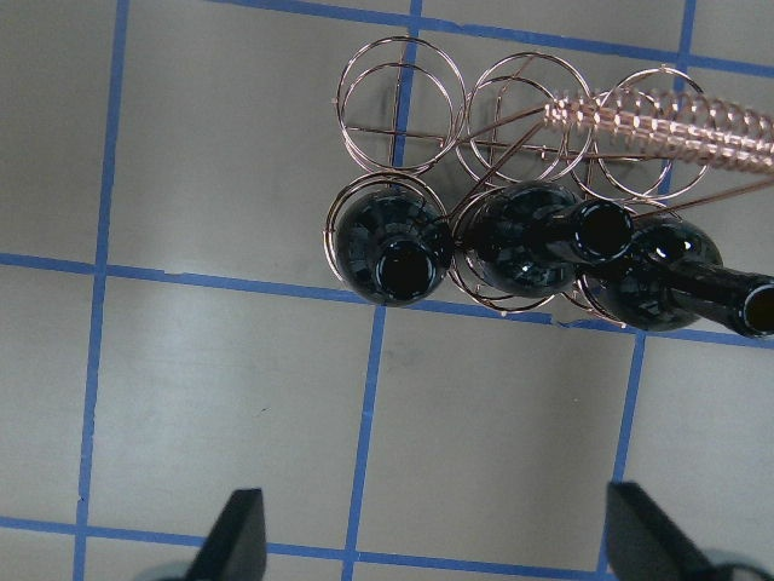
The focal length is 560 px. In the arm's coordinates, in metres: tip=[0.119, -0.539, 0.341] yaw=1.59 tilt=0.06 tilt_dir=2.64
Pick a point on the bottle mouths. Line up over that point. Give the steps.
Bottle mouths: pixel (405, 269)
Where the gripper would land: (393, 341)
Error right in the image ≈ -0.002 m
Error up in the image ≈ 0.065 m
Image right, in the arm's axes = (cos(yaw), sin(yaw)) = (cos(1.59), sin(1.59)) = (-0.019, 1.000)
Image up, in the arm's axes = (-sin(yaw), cos(yaw)) = (-1.000, -0.019)
Move = error right × image right + error up × image up = -0.002 × (-0.019, 1.000) + 0.065 × (-1.000, -0.019) = (-0.065, -0.003) m
Goal = tip + move = (0.119, -0.539) + (-0.065, -0.003) = (0.054, -0.542) m
Length of the move = √((-0.065)² + (-0.003)²) = 0.065 m
Lined up to begin with (within 0.02 m)? 0.065 ≥ 0.02, so no
